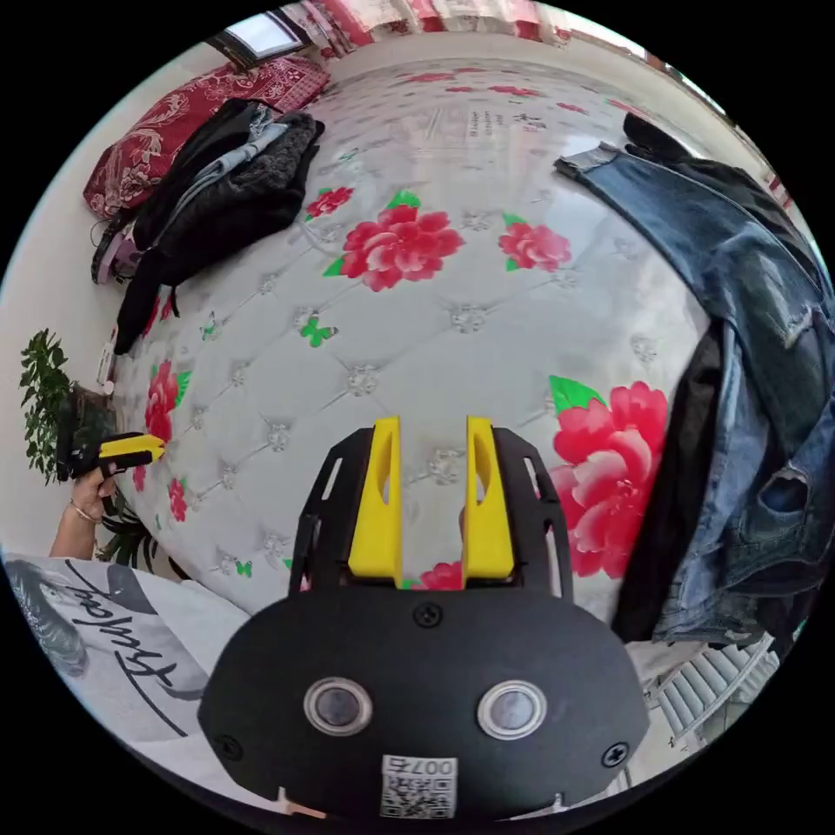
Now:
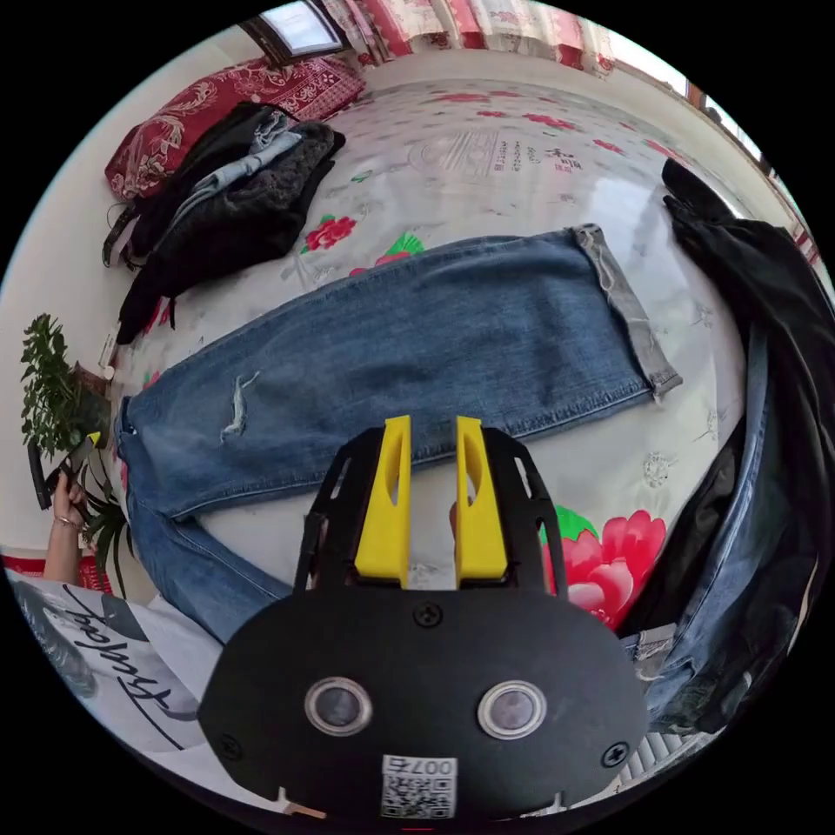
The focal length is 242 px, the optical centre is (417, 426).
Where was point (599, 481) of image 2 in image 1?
[602, 358]
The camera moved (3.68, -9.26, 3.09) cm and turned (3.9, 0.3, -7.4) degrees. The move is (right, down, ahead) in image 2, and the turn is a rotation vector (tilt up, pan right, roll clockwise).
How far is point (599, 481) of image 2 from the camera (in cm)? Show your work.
Match in image 1: (602, 358)
Lens distortion: too large to triangulate
Estimated depth ~ 20.7 cm
